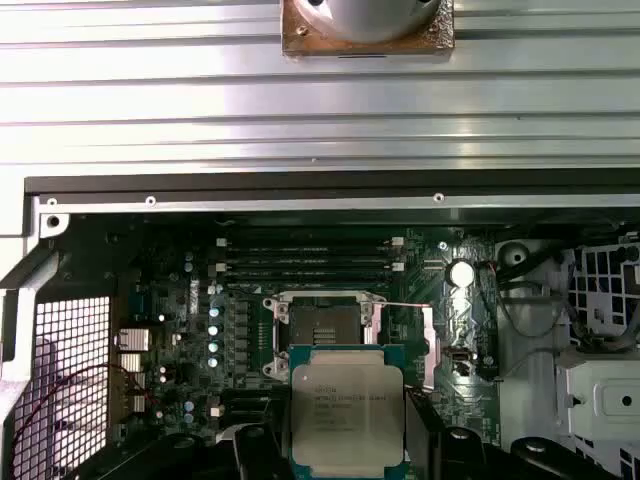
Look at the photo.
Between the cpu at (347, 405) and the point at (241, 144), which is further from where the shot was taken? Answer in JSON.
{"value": "point at (241, 144)"}
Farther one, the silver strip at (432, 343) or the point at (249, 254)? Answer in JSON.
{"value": "point at (249, 254)"}
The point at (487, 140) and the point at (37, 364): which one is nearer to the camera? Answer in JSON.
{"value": "point at (37, 364)"}
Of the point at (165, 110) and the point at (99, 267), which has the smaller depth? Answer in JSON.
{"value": "point at (99, 267)"}
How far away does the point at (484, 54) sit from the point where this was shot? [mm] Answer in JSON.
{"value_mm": 365}
